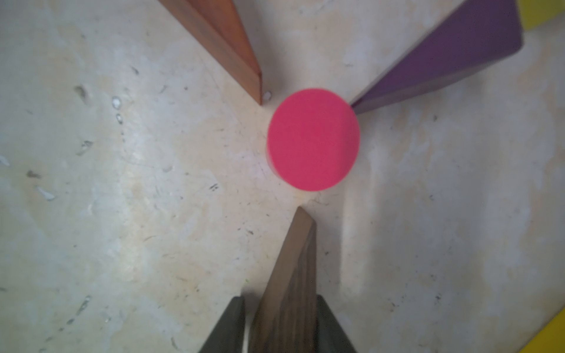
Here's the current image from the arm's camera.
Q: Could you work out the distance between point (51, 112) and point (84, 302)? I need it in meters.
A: 0.084 meters
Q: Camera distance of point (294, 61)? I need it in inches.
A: 3.7 inches
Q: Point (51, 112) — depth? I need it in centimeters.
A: 8.9 centimeters
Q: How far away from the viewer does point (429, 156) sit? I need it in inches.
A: 4.1 inches
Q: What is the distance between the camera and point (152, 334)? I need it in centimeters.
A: 9.9 centimeters
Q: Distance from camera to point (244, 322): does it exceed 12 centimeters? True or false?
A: false
